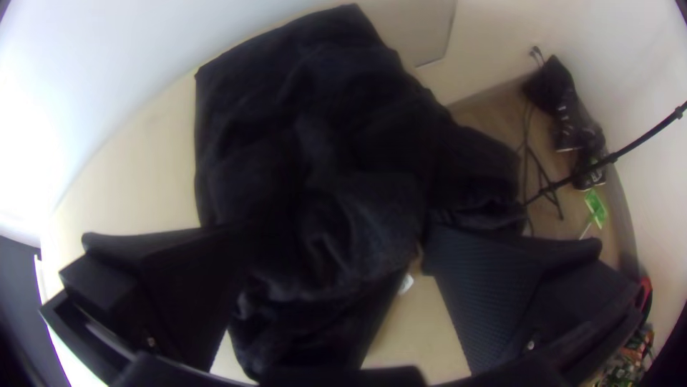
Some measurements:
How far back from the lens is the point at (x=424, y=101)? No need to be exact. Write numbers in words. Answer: Fourteen centimetres
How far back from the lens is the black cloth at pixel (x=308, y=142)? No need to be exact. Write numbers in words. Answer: Thirteen centimetres
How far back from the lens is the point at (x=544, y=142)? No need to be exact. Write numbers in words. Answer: Ninety-one centimetres
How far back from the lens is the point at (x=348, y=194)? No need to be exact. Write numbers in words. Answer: Eleven centimetres
